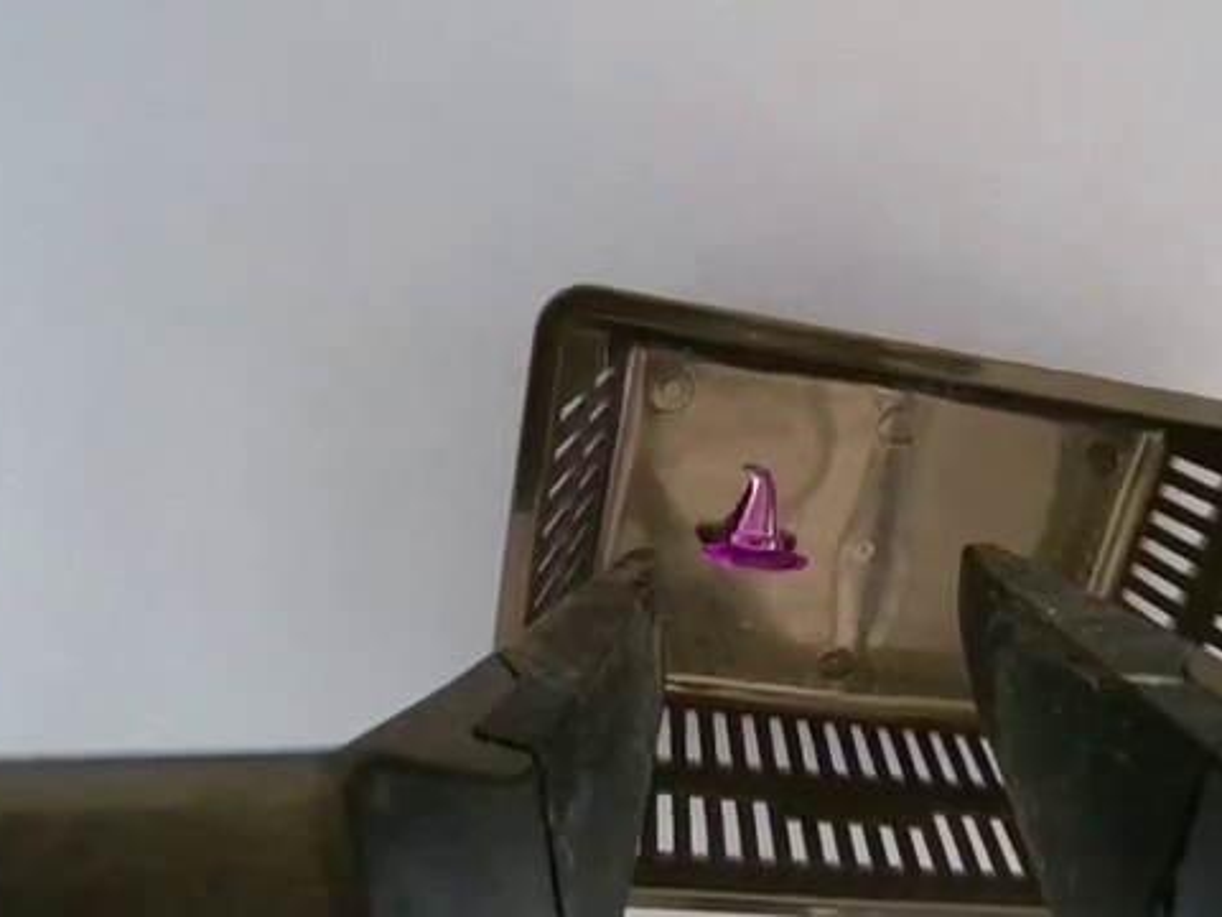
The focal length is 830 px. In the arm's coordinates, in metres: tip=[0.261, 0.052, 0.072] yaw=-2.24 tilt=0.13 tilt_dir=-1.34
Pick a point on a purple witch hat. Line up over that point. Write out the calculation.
Purple witch hat: at (749, 526)
Going straight down, the gripper lands at: (756, 459)
Offset right in the picture ≈ -0.001 m
Offset up in the picture ≈ -0.015 m
Picture right, in the arm's axes = (cos(yaw), sin(yaw)) = (cos(-2.24), sin(-2.24)) = (-0.620, -0.784)
Picture up, in the arm's axes = (-sin(yaw), cos(yaw)) = (0.784, -0.620)
Move = offset right × picture right + offset up × picture up = -0.001 × (-0.620, -0.784) + (-0.015) × (0.784, -0.620) = (-0.011, 0.010) m
Target = tip + move = (0.261, 0.052) + (-0.011, 0.010) = (0.250, 0.062) m
Distance to move = √((-0.011)² + 0.010²) = 0.015 m
Lined up already (within 0.02 m)? 0.015 < 0.02, so yes
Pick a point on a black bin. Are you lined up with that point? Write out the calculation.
Black bin: at (940, 548)
Going straight down, the gripper lands at: (756, 459)
Offset right in the picture ≈ 0.044 m
Offset up in the picture ≈ -0.022 m
Picture right, in the arm's axes = (cos(yaw), sin(yaw)) = (cos(-2.24), sin(-2.24)) = (-0.620, -0.784)
Picture up, in the arm's axes = (-sin(yaw), cos(yaw)) = (0.784, -0.620)
Move = offset right × picture right + offset up × picture up = 0.044 × (-0.620, -0.784) + (-0.022) × (0.784, -0.620) = (-0.045, -0.021) m
Target = tip + move = (0.261, 0.052) + (-0.045, -0.021) = (0.216, 0.031) m
Distance to move = √((-0.045)² + (-0.021)²) = 0.050 m
Lined up (within 0.02 m)? 0.050 ≥ 0.02, so no
